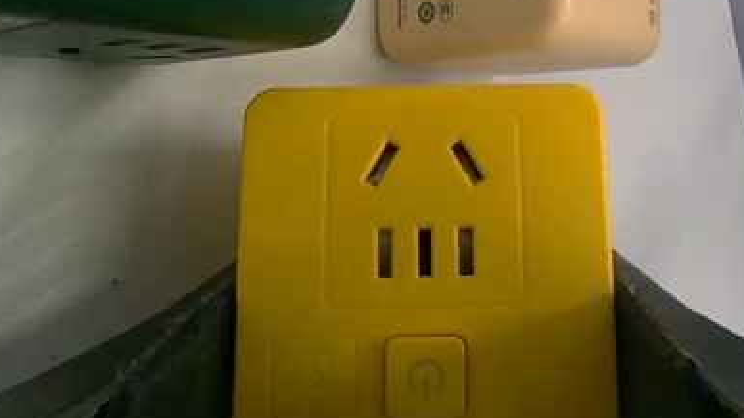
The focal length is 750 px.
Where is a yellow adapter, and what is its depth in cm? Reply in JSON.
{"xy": [426, 321], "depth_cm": 11.0}
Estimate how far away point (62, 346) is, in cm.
13.0
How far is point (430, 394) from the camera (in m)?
0.107
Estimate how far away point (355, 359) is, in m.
0.108
